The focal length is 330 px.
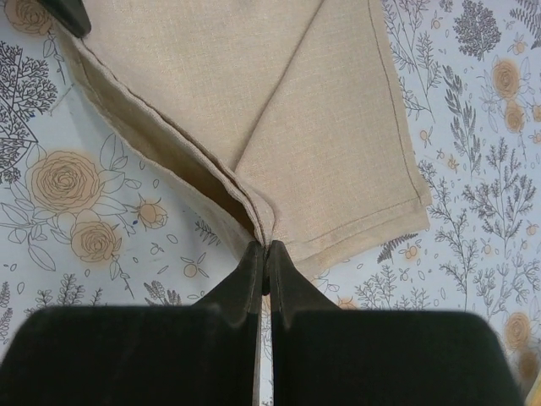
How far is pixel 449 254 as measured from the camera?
0.311m

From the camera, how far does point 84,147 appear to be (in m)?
0.211

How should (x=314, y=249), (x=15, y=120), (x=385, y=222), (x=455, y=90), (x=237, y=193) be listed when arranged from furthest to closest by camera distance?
(x=455, y=90)
(x=385, y=222)
(x=314, y=249)
(x=15, y=120)
(x=237, y=193)

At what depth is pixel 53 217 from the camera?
0.674 feet

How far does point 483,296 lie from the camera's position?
1.070ft

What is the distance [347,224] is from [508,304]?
0.211 meters

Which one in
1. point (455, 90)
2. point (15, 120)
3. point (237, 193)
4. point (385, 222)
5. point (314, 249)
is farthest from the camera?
point (455, 90)

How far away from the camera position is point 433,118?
30.7 cm

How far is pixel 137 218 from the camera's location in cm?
22.2

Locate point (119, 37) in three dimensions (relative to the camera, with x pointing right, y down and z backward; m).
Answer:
(-0.100, -0.112, -0.217)

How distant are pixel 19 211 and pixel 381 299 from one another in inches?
10.80

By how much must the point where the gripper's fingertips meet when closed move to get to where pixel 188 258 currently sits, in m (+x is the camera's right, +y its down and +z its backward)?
(-0.057, 0.017, -0.083)

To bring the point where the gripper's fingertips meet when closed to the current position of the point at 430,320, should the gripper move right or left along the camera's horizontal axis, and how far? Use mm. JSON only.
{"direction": "right", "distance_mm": 17}

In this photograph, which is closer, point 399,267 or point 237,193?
point 237,193

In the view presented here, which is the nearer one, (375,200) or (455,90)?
(375,200)

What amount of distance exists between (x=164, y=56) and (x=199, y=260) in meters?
0.144

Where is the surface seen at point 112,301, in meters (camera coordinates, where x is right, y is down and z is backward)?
(-0.104, 0.062, -0.216)

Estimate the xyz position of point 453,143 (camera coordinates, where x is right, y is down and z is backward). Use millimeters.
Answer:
(174, -60, -315)

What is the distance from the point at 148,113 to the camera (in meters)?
0.177

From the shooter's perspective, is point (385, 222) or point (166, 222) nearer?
point (166, 222)

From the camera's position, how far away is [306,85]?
26.3 centimetres

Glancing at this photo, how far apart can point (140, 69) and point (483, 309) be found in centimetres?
37.0

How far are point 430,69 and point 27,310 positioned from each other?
369 millimetres

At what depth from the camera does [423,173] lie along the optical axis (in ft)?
0.995

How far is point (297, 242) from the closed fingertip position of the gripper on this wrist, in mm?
112

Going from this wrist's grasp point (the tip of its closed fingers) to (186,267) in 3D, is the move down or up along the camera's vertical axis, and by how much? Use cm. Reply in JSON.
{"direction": "down", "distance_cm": 2.3}

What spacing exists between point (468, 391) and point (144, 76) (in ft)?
0.792
